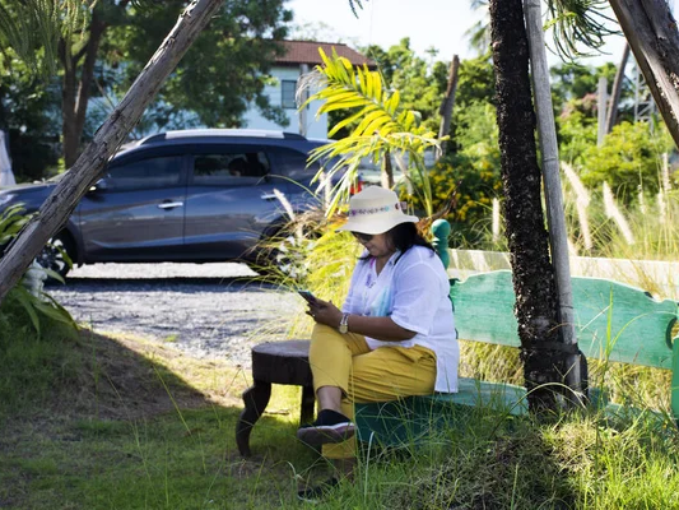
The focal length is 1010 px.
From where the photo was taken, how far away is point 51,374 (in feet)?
19.1

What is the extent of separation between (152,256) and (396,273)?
7984mm

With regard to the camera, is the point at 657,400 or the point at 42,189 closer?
the point at 657,400

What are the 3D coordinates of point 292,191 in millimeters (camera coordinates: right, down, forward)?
(-573, -767, 12309)

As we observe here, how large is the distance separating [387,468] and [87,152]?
1.50m

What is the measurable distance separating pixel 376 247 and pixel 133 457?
60.7 inches

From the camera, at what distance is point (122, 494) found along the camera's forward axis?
411 centimetres

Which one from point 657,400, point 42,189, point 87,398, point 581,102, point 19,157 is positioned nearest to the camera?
point 657,400

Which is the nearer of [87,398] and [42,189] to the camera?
[87,398]

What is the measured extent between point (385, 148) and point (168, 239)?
18.9 feet

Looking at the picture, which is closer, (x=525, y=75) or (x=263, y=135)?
(x=525, y=75)

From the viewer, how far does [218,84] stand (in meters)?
24.9

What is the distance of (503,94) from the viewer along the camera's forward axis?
3766 millimetres

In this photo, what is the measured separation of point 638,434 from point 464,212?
340 inches

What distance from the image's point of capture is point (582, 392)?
373cm

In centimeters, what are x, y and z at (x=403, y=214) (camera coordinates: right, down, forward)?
(29, -18, 459)

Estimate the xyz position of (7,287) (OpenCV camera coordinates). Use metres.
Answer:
(-1.07, 0.10, 3.26)

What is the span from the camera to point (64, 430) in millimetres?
5307

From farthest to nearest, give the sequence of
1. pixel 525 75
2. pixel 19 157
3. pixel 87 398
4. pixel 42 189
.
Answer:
1. pixel 19 157
2. pixel 42 189
3. pixel 87 398
4. pixel 525 75

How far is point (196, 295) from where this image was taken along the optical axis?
36.8ft

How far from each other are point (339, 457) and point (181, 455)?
1.04m

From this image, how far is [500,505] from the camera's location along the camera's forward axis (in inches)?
121

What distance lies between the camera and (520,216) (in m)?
3.70
